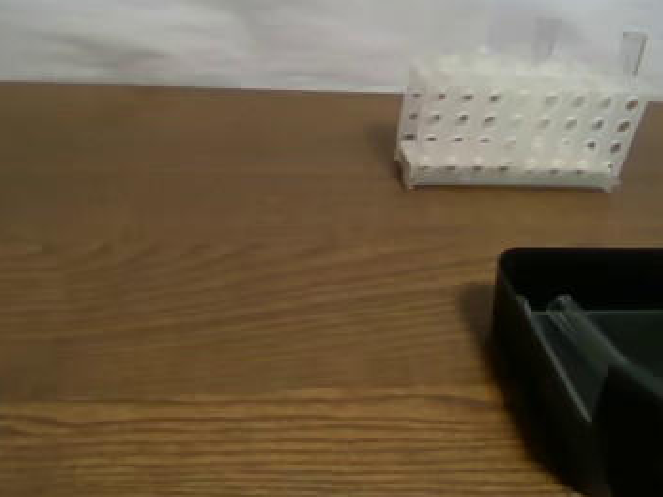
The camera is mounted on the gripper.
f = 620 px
* **the rack located at (518, 129) grasp width:** 3.9 in.
* **the rack located at (518, 129) long side:** 7.3 in.
